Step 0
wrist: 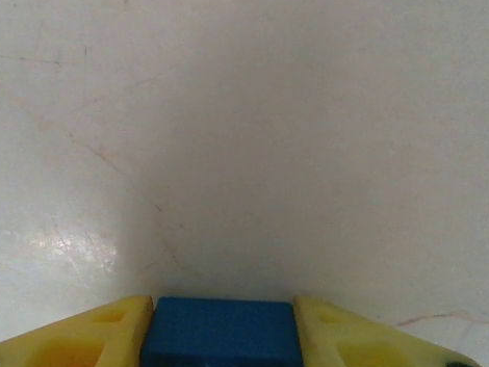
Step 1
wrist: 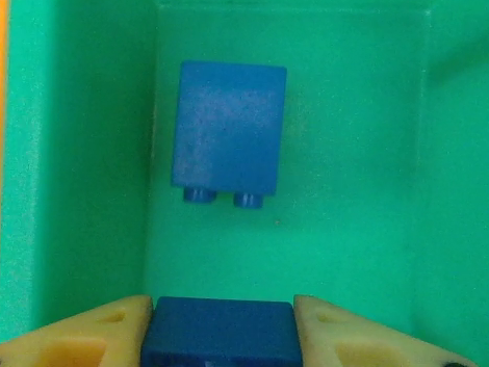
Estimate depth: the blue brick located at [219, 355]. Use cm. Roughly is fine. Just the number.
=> 7
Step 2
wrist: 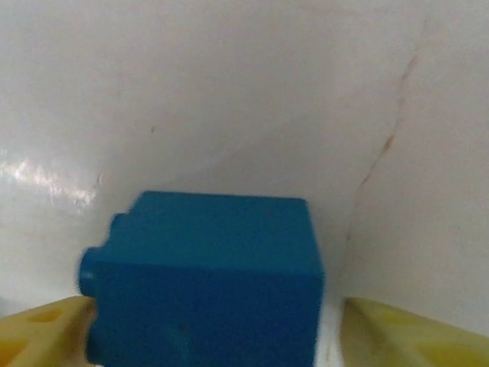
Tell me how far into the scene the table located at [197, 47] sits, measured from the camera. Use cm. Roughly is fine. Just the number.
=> 8
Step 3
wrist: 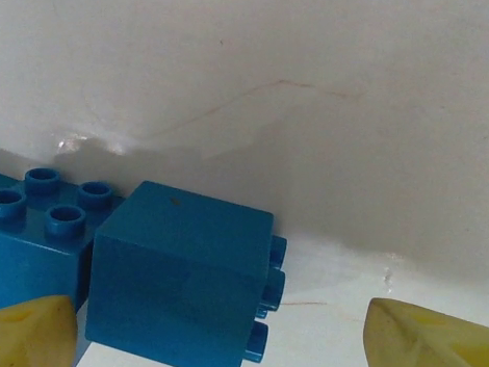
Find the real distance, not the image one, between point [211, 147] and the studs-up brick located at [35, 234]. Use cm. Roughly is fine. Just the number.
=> 5
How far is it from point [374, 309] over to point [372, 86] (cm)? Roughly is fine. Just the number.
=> 5
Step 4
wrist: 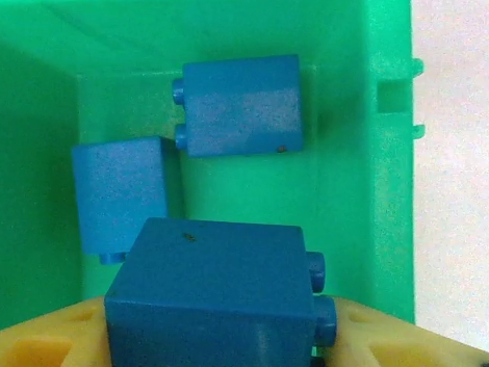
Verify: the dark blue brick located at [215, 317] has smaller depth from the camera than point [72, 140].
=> yep
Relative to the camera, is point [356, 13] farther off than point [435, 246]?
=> nope
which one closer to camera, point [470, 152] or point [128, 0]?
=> point [128, 0]
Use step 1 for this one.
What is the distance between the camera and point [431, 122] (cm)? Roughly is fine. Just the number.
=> 14
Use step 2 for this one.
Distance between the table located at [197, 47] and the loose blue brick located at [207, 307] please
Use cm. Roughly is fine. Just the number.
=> 5
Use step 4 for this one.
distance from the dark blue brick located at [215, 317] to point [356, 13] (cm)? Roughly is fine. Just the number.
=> 7
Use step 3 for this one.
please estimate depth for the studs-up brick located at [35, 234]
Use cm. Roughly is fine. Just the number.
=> 9
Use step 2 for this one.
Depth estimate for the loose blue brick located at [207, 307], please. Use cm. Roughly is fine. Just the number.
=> 7
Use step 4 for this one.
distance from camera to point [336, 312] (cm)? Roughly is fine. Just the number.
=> 8
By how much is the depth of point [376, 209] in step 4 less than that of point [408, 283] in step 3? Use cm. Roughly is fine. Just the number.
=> 3
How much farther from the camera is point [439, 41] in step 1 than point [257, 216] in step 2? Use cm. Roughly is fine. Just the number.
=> 5
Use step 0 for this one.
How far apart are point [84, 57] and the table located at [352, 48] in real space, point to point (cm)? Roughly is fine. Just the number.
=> 5
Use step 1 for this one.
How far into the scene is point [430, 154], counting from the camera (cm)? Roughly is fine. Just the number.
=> 14
